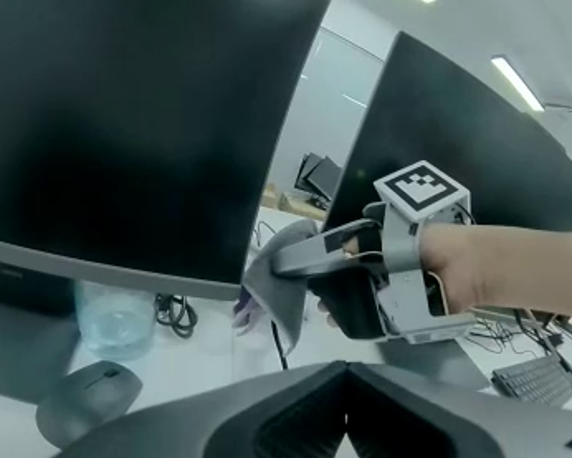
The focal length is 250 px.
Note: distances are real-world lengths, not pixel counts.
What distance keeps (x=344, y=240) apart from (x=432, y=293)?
8.7 centimetres

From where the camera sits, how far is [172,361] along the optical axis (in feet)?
0.91

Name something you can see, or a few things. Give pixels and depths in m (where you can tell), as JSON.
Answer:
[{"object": "cloth", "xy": [273, 295], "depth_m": 0.230}, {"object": "monitor", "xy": [471, 144], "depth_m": 0.252}, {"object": "water bottle", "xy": [114, 313]}]

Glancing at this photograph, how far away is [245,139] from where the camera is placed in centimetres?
19.4

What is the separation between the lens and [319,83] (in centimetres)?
249.1

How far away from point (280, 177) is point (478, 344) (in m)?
2.58

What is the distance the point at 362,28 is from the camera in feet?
7.51

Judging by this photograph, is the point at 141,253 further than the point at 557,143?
No

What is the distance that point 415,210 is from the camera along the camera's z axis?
182 mm

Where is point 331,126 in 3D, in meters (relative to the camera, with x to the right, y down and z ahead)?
(0.479, -1.162, 2.678)

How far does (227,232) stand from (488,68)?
4.40 meters

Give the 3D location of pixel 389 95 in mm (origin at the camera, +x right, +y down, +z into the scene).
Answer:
(109, -152, 244)

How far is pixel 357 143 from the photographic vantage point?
264mm

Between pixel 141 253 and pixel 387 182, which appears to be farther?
pixel 387 182

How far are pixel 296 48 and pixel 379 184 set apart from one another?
0.453 ft

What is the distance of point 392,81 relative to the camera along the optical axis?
239 mm

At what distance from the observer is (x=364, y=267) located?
0.22 m

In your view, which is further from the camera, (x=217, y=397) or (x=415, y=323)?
(x=415, y=323)
